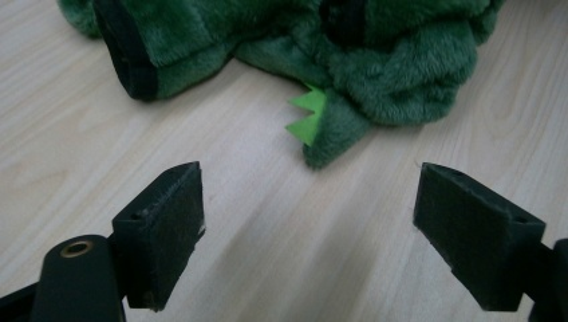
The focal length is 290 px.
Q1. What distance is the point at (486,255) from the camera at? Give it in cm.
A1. 7 cm

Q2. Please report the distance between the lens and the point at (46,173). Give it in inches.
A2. 5 in

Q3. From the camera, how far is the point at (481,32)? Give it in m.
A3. 0.13 m

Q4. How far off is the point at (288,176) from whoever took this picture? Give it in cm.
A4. 14 cm

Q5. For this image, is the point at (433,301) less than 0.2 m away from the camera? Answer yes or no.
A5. yes

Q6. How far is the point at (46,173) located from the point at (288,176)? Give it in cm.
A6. 11 cm

